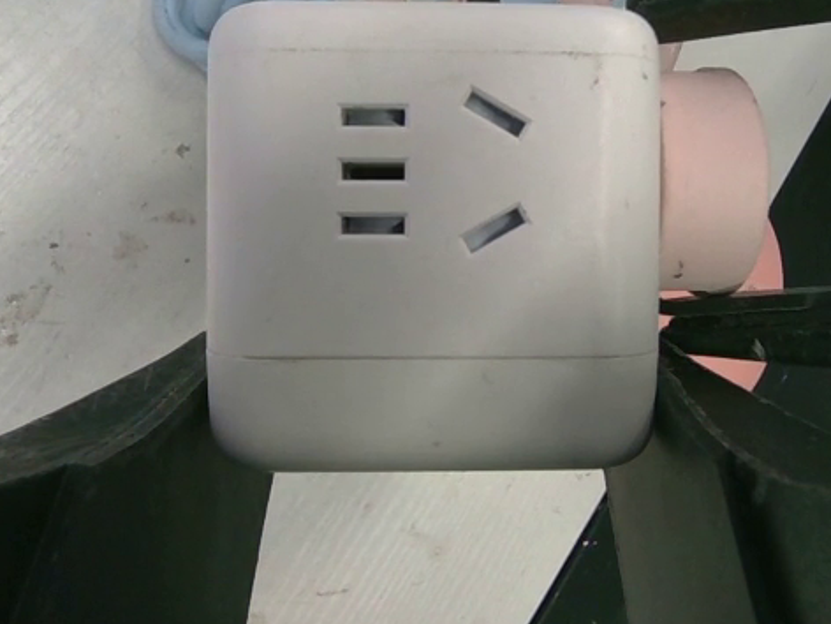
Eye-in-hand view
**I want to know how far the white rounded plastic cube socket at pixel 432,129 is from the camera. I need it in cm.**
9.0 centimetres.

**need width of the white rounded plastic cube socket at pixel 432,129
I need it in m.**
0.054 metres.

